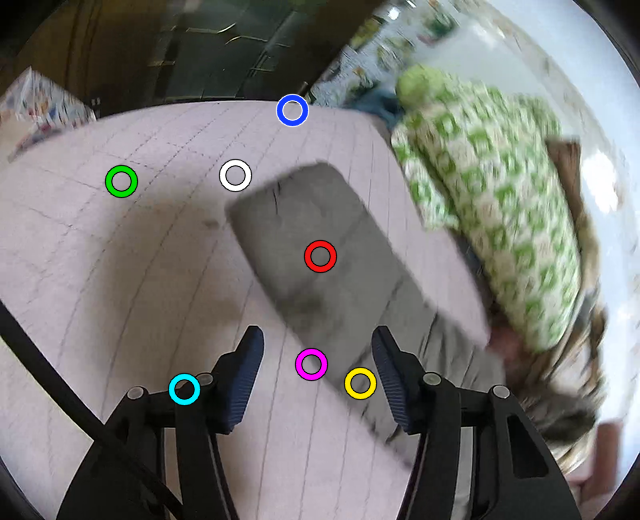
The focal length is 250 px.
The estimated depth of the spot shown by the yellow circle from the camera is 17.5 centimeters.
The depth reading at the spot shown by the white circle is 19.9 centimeters.
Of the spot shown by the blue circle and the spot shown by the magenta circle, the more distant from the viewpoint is the spot shown by the blue circle.
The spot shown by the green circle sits 13.3 centimeters from the camera.
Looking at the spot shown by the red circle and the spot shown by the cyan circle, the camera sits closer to the spot shown by the cyan circle.
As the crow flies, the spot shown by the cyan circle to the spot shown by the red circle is 13.7 centimeters.
